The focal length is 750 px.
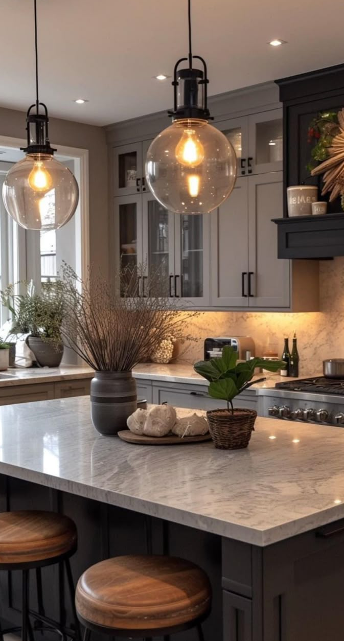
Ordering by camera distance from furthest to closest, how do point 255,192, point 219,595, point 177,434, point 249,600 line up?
1. point 255,192
2. point 177,434
3. point 219,595
4. point 249,600

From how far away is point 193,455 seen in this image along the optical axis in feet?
8.40

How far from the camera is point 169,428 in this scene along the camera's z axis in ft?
9.09

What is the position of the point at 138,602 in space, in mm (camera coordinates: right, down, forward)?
(-84, 716, 1892)

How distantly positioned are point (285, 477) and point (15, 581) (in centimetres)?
148

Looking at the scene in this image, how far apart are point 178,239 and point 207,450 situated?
9.59 feet

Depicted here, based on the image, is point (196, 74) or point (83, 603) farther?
point (196, 74)

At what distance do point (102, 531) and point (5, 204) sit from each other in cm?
136

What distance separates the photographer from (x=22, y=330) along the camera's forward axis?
18.5 feet

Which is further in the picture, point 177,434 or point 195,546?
point 177,434

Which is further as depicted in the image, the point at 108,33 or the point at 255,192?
the point at 255,192

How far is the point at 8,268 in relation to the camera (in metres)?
6.05

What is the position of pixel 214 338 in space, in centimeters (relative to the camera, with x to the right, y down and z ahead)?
(30, 13, 526)

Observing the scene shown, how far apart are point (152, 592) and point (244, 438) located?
823 mm

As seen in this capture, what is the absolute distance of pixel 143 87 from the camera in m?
4.72

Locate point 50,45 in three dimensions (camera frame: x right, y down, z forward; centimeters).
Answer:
(-63, -143, 388)

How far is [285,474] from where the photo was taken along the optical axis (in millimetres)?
2268

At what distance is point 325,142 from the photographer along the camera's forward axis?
14.3 ft

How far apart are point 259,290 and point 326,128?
1.10m

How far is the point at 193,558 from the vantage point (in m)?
2.34

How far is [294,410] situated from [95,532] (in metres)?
1.88

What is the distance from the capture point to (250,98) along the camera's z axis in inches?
190

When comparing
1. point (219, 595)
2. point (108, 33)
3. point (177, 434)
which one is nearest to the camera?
point (219, 595)
